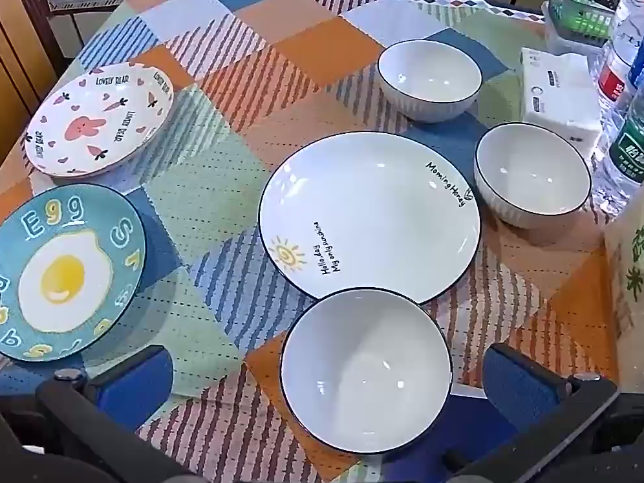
Left/right direction to push the white bowl at (366, 362) to the tissue box at (560, 94): right.
Vertical direction in the photo, the white bowl at (366, 362) to the tissue box at (560, 94): up.
